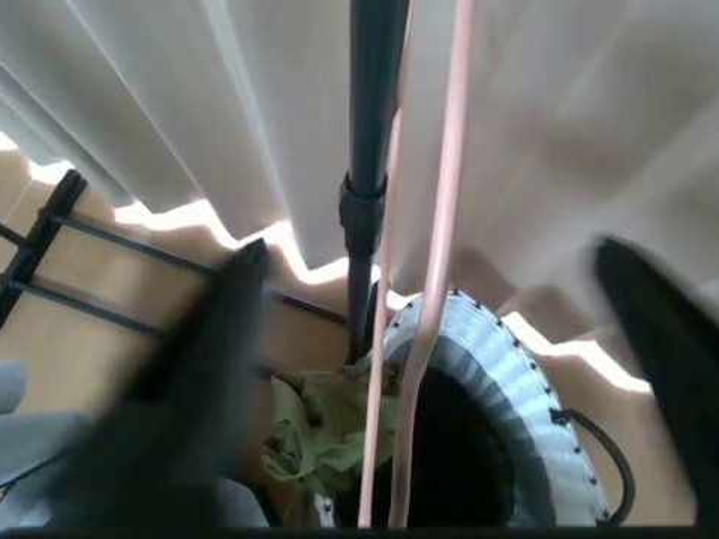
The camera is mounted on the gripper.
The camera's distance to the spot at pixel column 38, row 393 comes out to 99.1 cm.
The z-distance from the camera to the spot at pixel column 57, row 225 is 106.8 cm.
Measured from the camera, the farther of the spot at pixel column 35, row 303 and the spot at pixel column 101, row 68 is the spot at pixel column 35, row 303.
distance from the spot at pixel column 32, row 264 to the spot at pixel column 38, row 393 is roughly 26.2 cm
